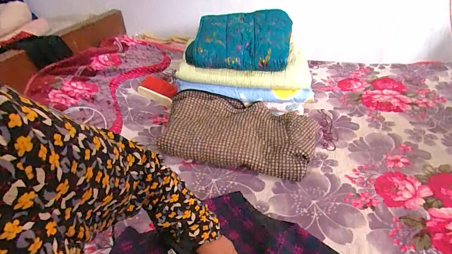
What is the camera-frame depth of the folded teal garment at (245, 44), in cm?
85.5
